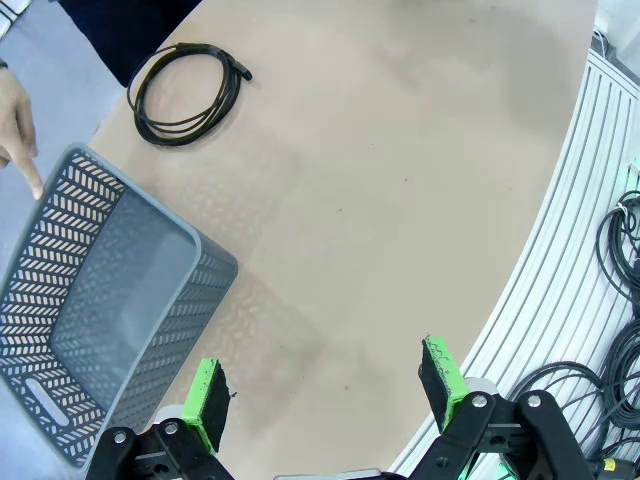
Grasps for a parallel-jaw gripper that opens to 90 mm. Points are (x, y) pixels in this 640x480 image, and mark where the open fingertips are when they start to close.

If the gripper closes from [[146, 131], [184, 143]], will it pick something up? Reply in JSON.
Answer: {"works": false, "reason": "too_narrow"}

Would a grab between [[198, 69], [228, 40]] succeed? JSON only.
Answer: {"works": true}

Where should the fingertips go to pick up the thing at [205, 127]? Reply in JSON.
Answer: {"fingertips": [[133, 136], [159, 115]]}

